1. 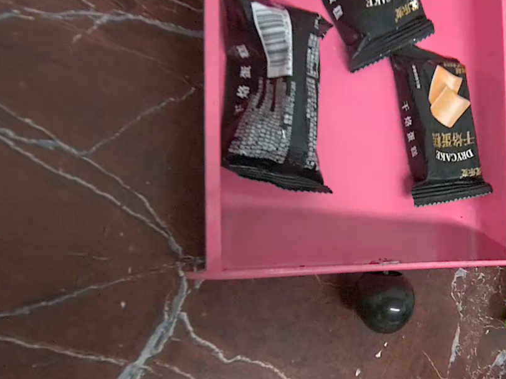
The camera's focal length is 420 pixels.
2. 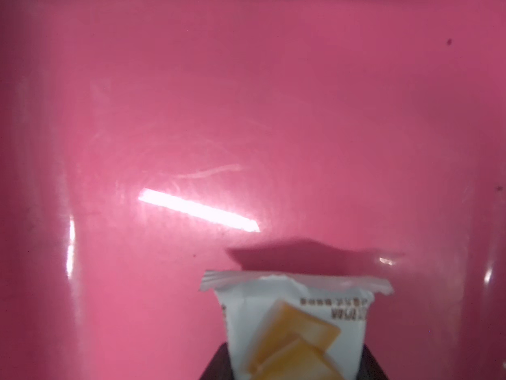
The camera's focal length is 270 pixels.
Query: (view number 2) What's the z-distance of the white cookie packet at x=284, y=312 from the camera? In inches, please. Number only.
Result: 2.9
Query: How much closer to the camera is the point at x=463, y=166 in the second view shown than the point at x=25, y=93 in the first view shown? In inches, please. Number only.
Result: 4.2
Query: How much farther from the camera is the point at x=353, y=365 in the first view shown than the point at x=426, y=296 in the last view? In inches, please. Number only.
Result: 4.8
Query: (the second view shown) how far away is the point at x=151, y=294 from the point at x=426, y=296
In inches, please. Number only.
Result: 3.7
